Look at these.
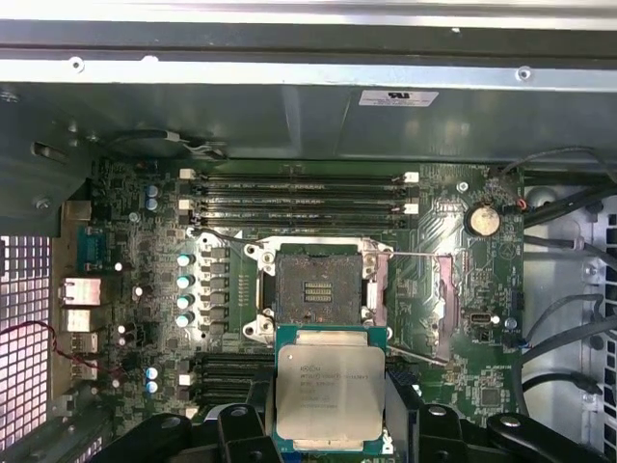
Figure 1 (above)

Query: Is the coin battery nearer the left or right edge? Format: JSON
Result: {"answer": "right"}
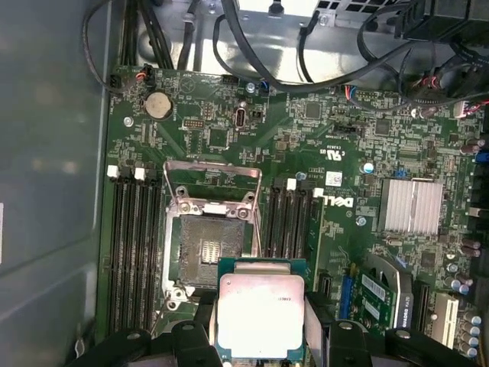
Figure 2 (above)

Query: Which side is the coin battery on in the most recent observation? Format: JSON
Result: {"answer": "left"}
